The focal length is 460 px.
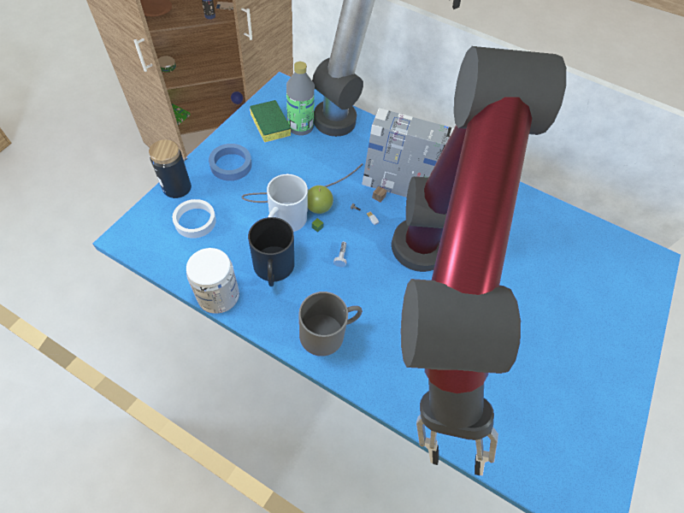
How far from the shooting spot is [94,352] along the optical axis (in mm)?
1769

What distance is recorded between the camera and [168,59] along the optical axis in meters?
2.20

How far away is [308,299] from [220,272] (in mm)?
171

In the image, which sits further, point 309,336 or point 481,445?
point 309,336

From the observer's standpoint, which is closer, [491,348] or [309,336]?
[491,348]

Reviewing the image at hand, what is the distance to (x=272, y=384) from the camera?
1757mm

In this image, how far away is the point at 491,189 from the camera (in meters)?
0.52

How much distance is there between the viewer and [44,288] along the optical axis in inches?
74.47

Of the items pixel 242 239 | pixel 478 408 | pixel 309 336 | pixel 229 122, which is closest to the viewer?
pixel 478 408

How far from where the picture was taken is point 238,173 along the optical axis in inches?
43.67

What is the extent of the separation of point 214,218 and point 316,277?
27.2 centimetres

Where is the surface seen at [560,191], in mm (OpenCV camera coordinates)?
(603, -181, 1262)

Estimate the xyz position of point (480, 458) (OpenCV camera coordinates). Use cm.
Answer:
(19.1, 28.0, 63.2)

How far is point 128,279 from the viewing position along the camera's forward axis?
1942 millimetres

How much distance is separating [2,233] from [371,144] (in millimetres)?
1852

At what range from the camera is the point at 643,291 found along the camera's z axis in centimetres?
104.4

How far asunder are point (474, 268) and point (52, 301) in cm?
191.2

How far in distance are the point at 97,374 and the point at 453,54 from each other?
3.384ft

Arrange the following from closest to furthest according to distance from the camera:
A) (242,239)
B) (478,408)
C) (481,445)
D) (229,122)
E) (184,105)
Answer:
(478,408) < (481,445) < (242,239) < (229,122) < (184,105)

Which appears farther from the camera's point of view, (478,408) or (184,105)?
(184,105)

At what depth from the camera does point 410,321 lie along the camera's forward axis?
1.664 feet

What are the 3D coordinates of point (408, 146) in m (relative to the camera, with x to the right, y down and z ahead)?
(0.145, -0.240, 0.999)

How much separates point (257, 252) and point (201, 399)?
3.412ft
